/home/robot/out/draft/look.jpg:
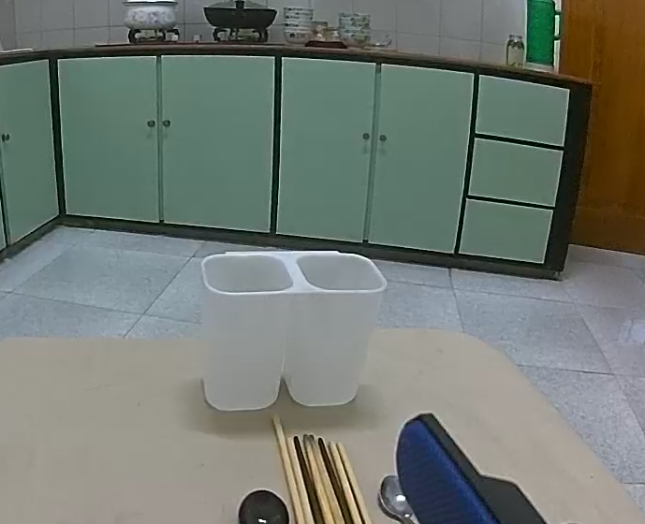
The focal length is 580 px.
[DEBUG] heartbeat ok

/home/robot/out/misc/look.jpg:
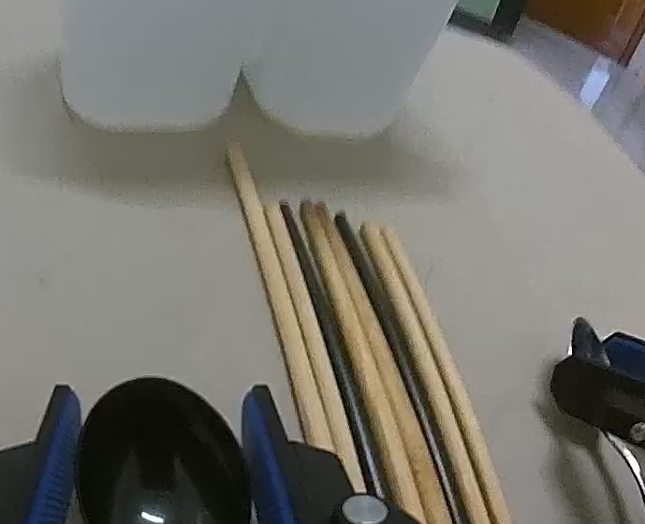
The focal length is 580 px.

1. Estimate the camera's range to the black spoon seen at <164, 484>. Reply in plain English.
Around 10 cm.
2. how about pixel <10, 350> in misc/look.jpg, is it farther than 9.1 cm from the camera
yes
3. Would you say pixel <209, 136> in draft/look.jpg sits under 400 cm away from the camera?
yes
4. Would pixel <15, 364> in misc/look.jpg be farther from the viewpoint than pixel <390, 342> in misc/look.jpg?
no
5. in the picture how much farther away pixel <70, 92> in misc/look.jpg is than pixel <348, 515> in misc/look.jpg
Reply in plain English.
About 11 cm further away.
